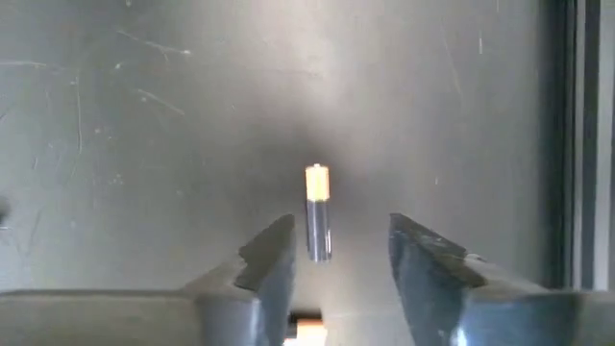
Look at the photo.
### Estimate the distance that separates the dark copper-tipped battery at pixel 319,213 and the spot at pixel 210,157.
About 5.8 cm.

### How far is it from the spot at pixel 592,233 over to the spot at pixel 547,62?
About 8.9 cm.

### Is the spot at pixel 249,279 in front of the dark copper-tipped battery at pixel 319,213, as seen from the camera? (yes/no)
Yes.

### How far into the scene is the spot at pixel 310,300, counting from the camera?
About 15.7 cm.

### Please give distance of the spot at pixel 395,147 from the spot at pixel 249,279.
About 11.3 cm.

### i need the depth for the spot at pixel 547,62
About 16.1 cm.

